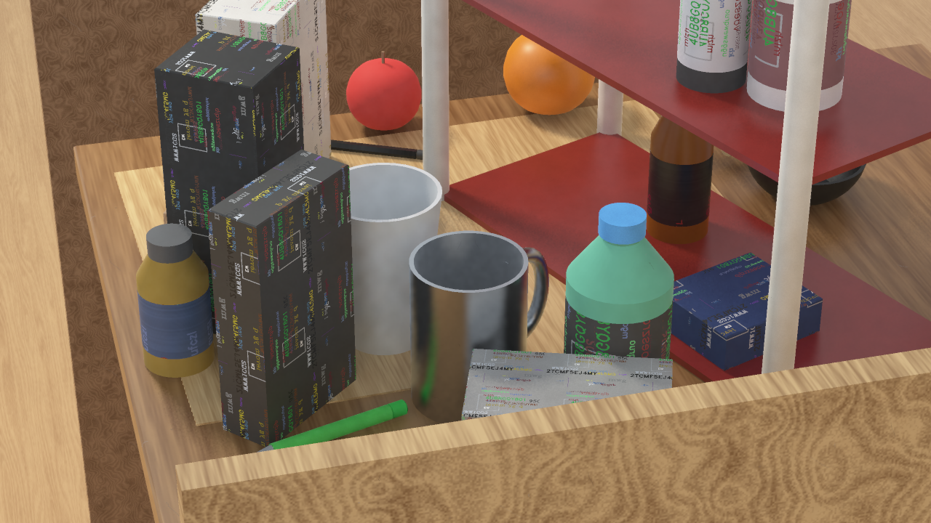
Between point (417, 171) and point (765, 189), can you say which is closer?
point (417, 171)

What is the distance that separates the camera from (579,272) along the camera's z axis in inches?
52.63

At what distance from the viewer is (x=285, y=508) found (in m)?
0.978

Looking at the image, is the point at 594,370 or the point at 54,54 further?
the point at 54,54

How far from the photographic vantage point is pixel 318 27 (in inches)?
63.82

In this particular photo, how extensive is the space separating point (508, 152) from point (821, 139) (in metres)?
0.414

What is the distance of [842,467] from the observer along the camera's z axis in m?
1.056

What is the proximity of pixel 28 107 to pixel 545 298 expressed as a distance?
2114 mm

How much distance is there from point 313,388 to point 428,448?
406 mm

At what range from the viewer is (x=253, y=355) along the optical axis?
132.8cm

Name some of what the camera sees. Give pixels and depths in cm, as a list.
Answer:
- pencil (377, 149): 169.4 cm
- cup (388, 248): 139.7 cm

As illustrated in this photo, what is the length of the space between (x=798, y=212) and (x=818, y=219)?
337 mm

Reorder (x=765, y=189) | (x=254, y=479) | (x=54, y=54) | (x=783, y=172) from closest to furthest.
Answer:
(x=254, y=479) < (x=783, y=172) < (x=765, y=189) < (x=54, y=54)

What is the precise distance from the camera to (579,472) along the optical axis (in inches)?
39.89

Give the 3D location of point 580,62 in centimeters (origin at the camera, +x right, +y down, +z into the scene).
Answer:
(7.8, -13.5, 142.9)

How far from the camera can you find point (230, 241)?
1.292 meters

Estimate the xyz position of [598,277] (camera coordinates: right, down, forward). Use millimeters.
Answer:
(83, 10, 1326)

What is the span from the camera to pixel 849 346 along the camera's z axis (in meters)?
1.452
